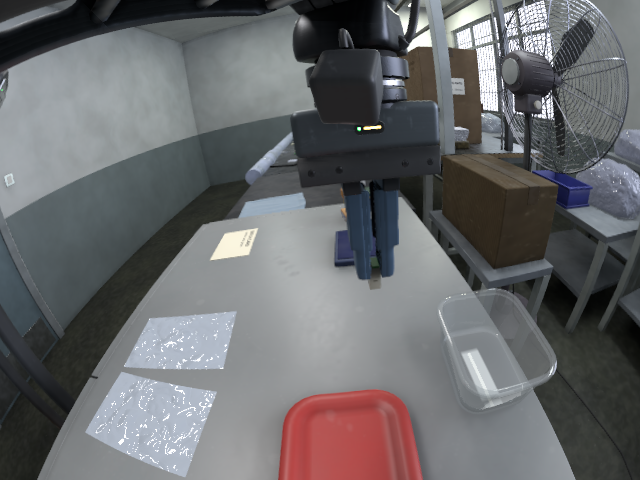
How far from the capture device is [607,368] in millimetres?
702

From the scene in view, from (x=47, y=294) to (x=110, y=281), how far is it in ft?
2.425

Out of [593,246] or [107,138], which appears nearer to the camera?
[593,246]

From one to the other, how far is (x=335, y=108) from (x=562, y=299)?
5.994 ft

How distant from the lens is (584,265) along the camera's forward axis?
1.063 m

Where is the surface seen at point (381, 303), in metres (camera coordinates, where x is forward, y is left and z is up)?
(0.340, -0.077, -0.080)

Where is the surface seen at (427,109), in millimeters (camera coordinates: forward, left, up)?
(153, -67, 82)

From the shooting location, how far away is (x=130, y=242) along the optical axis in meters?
2.588

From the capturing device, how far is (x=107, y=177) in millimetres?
2249

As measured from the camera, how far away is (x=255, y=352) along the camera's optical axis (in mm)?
293

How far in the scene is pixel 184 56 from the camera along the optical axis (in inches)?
149.04

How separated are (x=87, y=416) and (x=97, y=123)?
3060 mm

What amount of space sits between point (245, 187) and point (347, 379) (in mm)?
4342

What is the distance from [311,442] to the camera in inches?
6.79

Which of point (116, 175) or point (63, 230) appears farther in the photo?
point (116, 175)

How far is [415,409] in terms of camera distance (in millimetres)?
204

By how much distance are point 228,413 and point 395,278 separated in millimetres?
275

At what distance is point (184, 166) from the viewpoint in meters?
3.963

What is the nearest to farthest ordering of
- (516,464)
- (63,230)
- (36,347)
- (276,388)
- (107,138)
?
(516,464) < (276,388) < (36,347) < (63,230) < (107,138)

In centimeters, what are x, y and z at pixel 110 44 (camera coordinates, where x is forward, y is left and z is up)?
(199.5, 240.9, 224.8)

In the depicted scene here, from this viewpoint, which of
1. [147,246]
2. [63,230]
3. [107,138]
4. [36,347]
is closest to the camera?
[36,347]

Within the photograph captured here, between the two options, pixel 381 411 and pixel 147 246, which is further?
pixel 147 246

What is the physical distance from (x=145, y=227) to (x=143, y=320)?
3.130 m
